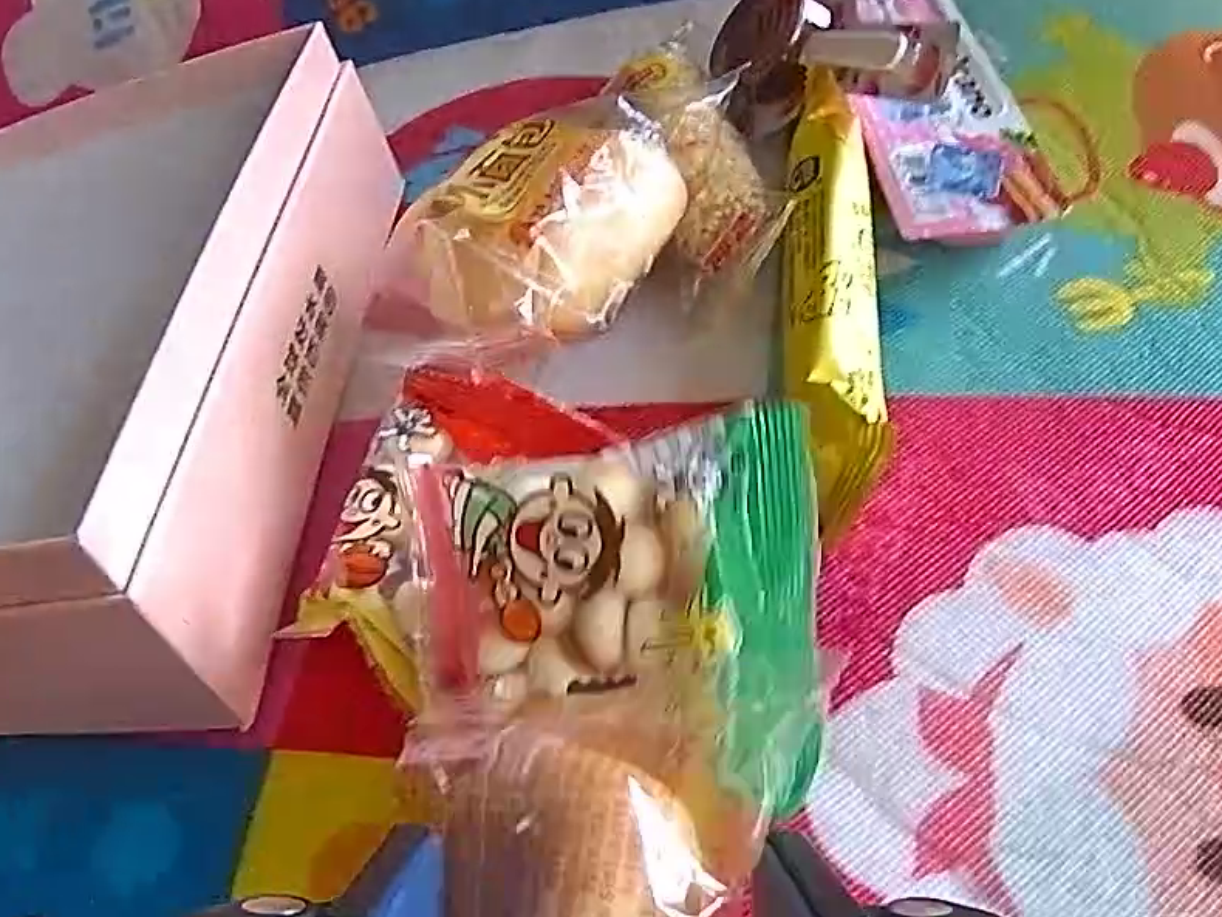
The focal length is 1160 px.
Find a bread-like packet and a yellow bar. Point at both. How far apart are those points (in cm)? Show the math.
Bread-like packet: pixel (549, 218), depth ≈ 25.6 cm
Yellow bar: pixel (825, 280), depth ≈ 24.7 cm
Difference across the image ≈ 6.4 cm
Depth difference = 25.6 − 24.7 = 0.9 cm
Distance = √(difference across the image² + depth difference²) = √(6.4² + 0.9²) = 6.5 cm
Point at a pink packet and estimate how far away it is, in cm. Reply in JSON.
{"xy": [950, 155], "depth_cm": 27.3}
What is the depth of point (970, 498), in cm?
23.9
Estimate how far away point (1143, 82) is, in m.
0.30
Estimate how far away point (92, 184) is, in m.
0.34
